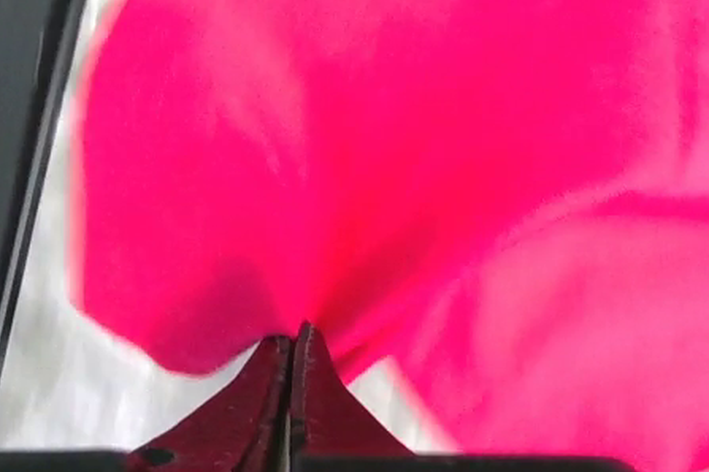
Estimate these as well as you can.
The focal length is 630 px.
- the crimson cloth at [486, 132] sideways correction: Right 5 cm
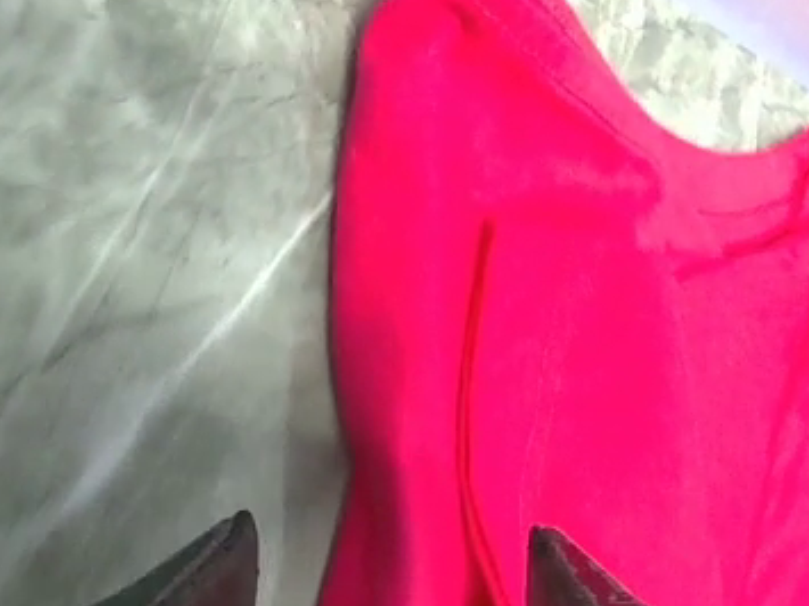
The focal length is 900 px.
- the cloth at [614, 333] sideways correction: Right 5 cm
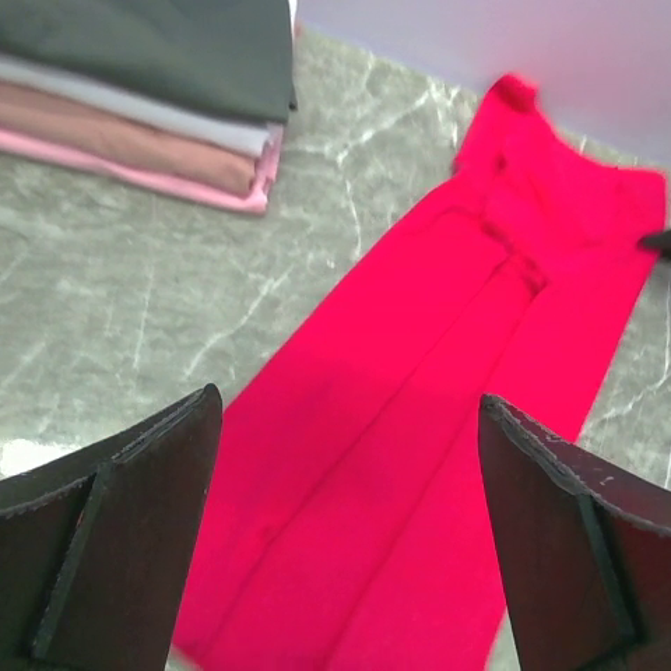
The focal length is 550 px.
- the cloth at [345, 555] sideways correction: Left 1 cm
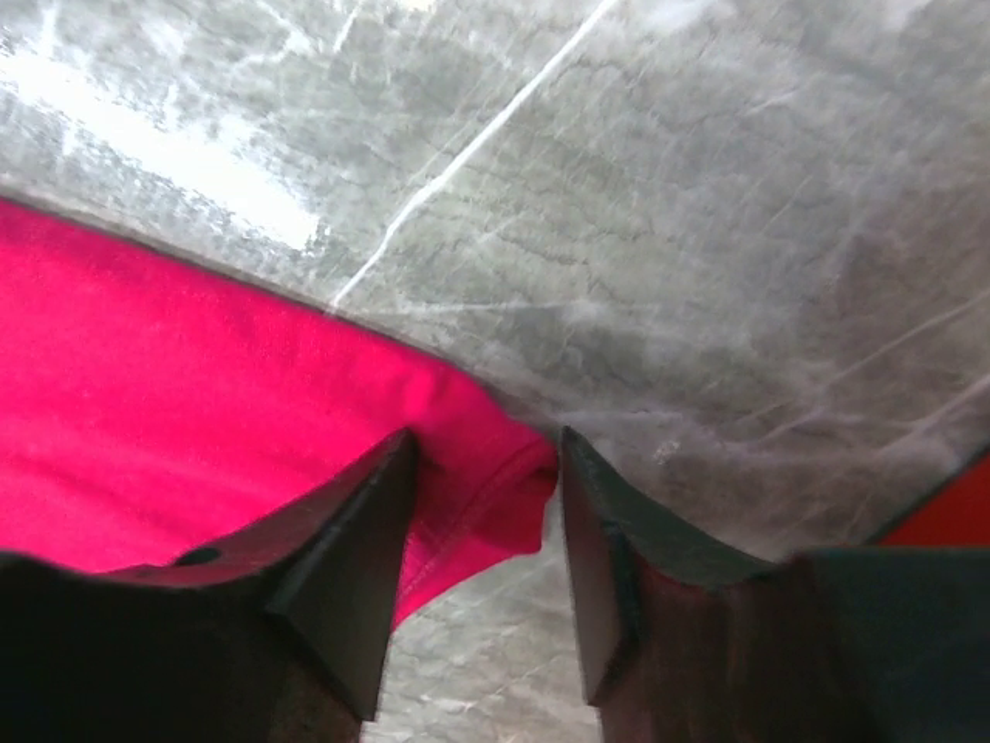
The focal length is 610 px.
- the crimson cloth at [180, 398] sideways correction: Left 7 cm
